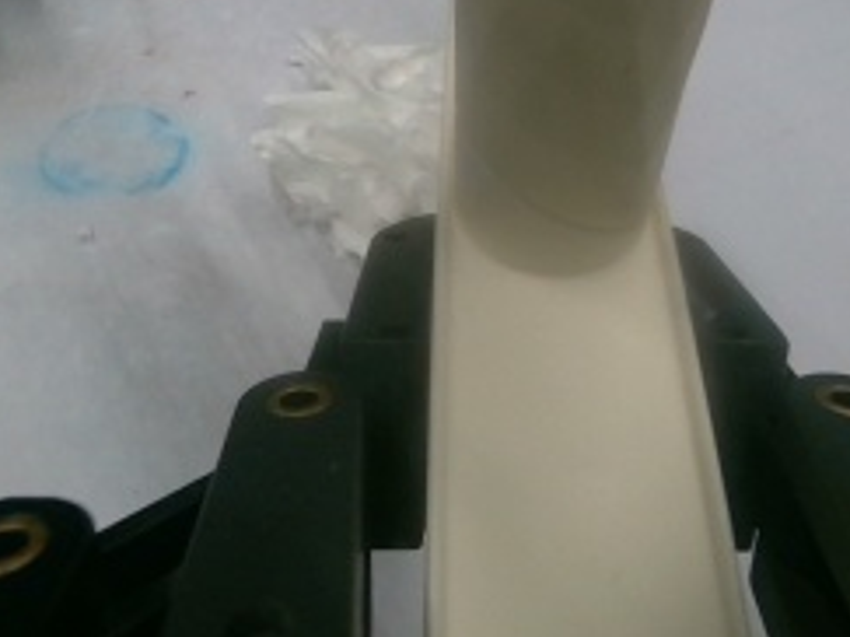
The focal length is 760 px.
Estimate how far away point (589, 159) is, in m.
0.08
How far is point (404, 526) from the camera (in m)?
0.08
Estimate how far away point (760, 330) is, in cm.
8.5
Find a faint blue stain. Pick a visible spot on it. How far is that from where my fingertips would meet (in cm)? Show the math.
Where the fingertips would meet: at (531, 302), depth ≈ 11.2 cm
Faint blue stain: at (113, 152), depth ≈ 26.1 cm
Forward = object depth - fingertip depth = 26.1 - 11.2 = 14.9 cm
Right of the fingertips ≈ -13.2 cm
Down from the fingertips ≈ -4.3 cm
Total distance = sqrt(forward^2 + right^2 + down^2) = sqrt(14.9^2 + (-13.2)^2 + (-4.3)^2) = 20.4 cm
